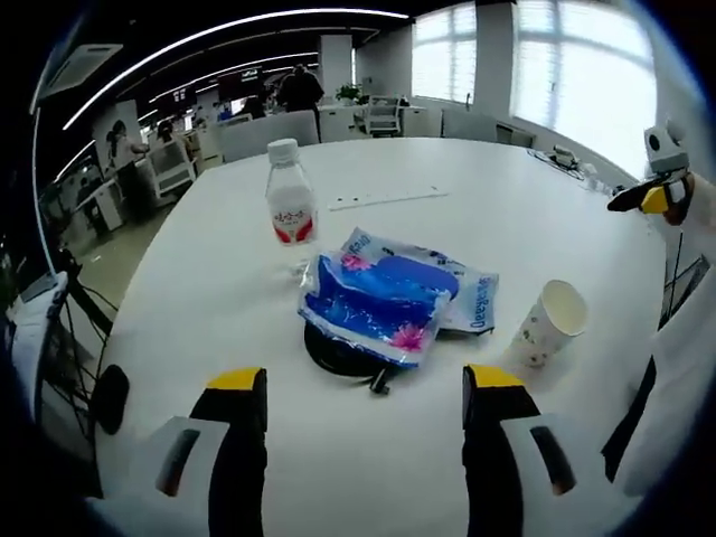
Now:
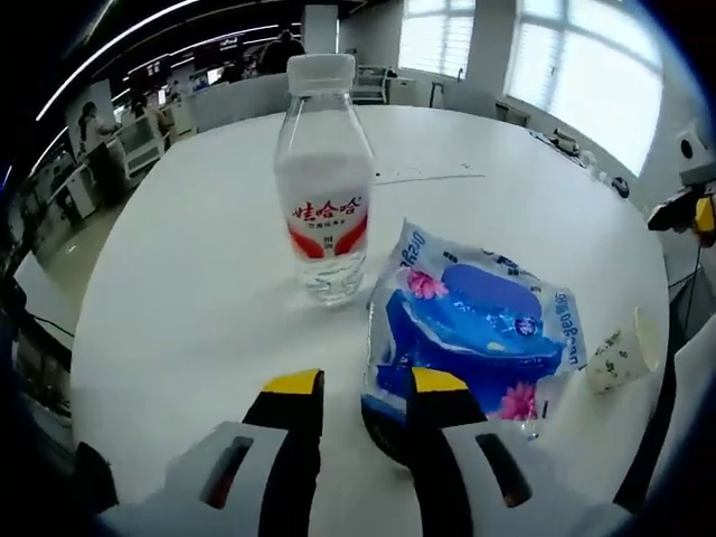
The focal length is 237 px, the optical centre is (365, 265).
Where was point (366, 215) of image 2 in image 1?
[311, 219]
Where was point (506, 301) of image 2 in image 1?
[425, 279]
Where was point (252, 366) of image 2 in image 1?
[250, 309]
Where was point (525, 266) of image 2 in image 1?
[456, 259]
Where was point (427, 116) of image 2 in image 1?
[420, 146]
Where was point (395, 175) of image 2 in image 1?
[370, 198]
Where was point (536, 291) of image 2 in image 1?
[458, 274]
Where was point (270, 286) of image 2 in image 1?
[269, 268]
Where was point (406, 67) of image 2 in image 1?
[419, 95]
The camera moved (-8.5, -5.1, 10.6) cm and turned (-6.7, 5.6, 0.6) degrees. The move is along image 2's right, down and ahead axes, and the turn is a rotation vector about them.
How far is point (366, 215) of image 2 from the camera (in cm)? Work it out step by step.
Same point in image 1: (311, 219)
Lens distortion: small
Corrected for the turn = (311, 219) rotated by (6.7, -5.6, -0.6) degrees = (283, 188)
Shift in x = 283 − 366 = -83 px
Pixels from centre = 283 − 365 = -82 px
Depth = (focal length × move right − pixels from centre × move ahead) ÷ shift = (237 × (-8.5) − (-82) × 10.6) ÷ (-83) = (-2014.5 − (-869.2)) ÷ (-83) = -1145.3 ÷ (-83) = 13.8 cm
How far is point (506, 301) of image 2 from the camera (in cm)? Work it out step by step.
Same point in image 1: (425, 279)
Lens distortion: too large to triangulate
Depth ≈ 19.1 cm
